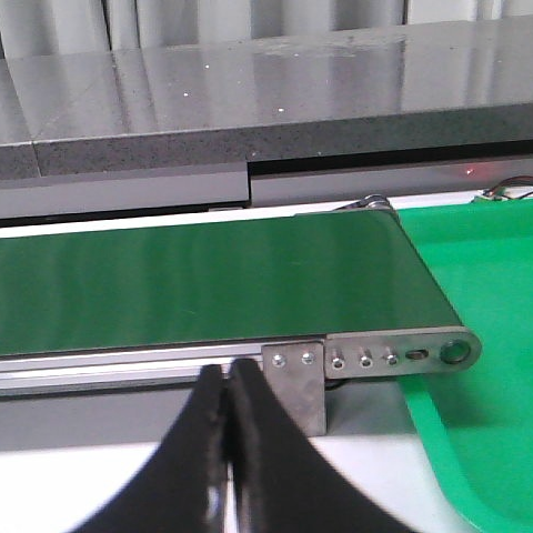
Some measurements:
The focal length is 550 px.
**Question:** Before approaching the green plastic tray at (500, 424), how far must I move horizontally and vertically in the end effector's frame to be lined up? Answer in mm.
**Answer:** right 154 mm; down 132 mm

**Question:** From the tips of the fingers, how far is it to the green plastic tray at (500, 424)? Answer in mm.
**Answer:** 261 mm

